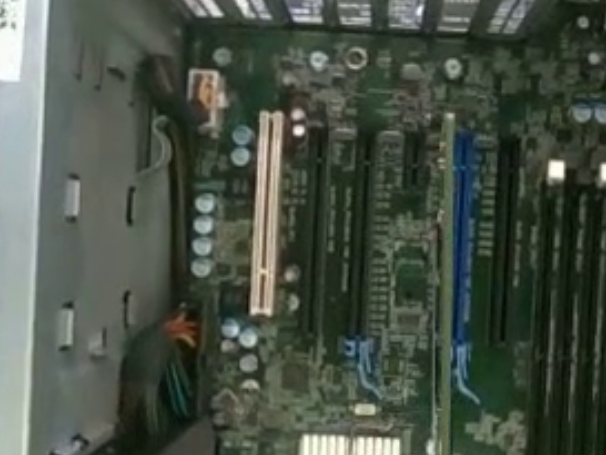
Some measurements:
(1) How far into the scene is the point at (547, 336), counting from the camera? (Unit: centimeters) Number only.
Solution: 37.1
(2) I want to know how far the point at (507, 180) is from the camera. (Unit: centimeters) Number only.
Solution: 36.7
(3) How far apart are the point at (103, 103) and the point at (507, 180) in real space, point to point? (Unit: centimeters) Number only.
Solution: 16.9
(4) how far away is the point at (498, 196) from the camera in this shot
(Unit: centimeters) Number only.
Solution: 37.0
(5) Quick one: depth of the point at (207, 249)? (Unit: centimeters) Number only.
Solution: 38.0
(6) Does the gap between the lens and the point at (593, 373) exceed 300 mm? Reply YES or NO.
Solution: YES
